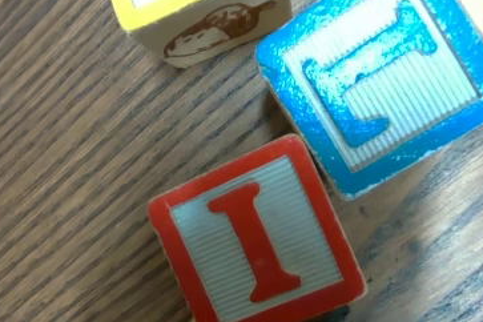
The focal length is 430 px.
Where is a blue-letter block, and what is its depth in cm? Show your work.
Pixel: (385, 76)
Opposite edges: (298, 129), (468, 17)
Size in pixels = sqrt((468 - 298)**2 + (129 - 17)**2) = 204 px
True size ~ 3.0 cm
Distance from the camera = focal length * true size / size in pixels = 430 * 3.0 / 204 = 6.3 cm
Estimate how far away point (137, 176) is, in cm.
10.7
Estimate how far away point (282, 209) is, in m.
0.071
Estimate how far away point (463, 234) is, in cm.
9.4
